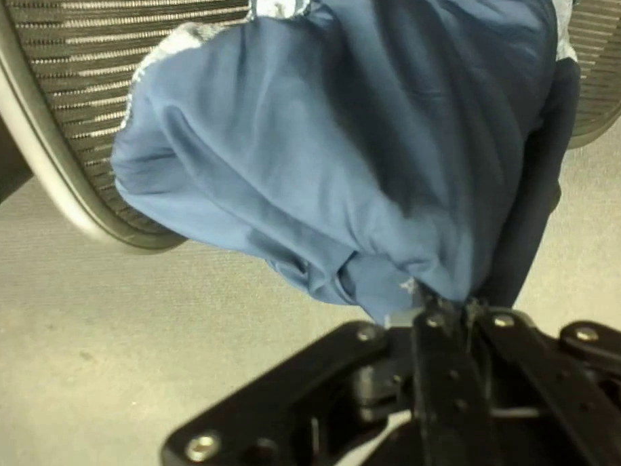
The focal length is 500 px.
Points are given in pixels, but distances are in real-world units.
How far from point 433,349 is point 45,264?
1.812m

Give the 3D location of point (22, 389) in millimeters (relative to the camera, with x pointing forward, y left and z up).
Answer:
(2029, 1119, -613)

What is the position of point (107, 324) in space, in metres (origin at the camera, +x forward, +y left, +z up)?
(1.781, 0.700, -0.318)

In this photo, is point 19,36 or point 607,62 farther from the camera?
point 607,62

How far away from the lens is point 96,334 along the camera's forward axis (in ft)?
5.945

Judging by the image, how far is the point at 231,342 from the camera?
1.730 meters

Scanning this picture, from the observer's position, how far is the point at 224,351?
5.765 feet

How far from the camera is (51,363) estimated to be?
192.6 centimetres

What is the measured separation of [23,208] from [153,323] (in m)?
0.535

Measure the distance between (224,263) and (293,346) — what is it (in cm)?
37.7

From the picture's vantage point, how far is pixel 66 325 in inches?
71.43

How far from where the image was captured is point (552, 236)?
131.5 cm

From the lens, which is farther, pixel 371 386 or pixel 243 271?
pixel 243 271

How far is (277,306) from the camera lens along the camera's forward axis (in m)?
1.622

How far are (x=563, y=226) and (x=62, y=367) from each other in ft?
5.909

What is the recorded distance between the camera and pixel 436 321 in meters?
0.124

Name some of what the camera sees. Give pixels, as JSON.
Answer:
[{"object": "mesh backrest", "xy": [73, 91]}, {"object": "jean jacket", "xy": [345, 140]}]
